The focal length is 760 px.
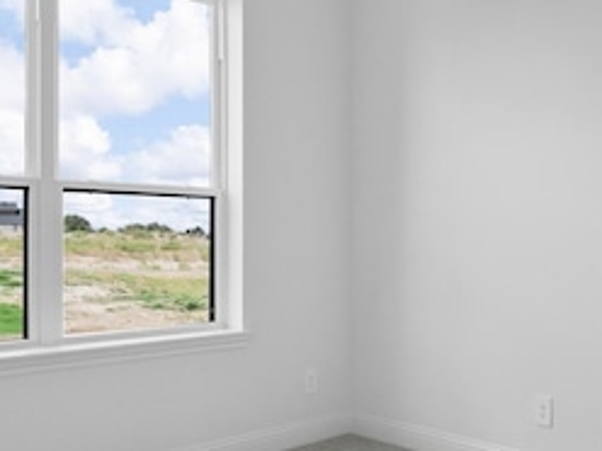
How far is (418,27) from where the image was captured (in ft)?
12.6

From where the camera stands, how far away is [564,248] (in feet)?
10.3

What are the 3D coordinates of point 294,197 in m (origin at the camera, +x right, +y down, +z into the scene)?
(-0.02, -0.14, 4.01)

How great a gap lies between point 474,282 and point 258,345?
3.70ft

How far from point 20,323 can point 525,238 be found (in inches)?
84.9

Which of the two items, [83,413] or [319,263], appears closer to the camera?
[83,413]

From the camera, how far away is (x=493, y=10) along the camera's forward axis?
11.3 feet

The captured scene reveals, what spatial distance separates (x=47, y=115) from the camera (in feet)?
10.8

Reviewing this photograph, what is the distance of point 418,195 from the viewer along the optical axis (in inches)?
151

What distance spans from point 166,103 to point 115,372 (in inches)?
49.7

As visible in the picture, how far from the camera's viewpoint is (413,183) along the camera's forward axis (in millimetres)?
3859

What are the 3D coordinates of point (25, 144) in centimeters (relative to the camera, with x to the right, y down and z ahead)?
(-110, -33, 327)

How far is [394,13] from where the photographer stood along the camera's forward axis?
397cm

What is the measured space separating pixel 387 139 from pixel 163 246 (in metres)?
1.27

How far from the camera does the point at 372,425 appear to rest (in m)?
4.07

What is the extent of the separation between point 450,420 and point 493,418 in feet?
0.90

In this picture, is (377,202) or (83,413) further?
(377,202)

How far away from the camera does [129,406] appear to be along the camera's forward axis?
11.2 ft

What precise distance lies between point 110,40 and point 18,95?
0.51m

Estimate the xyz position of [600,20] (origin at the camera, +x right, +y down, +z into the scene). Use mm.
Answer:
(1247, -852, 3024)
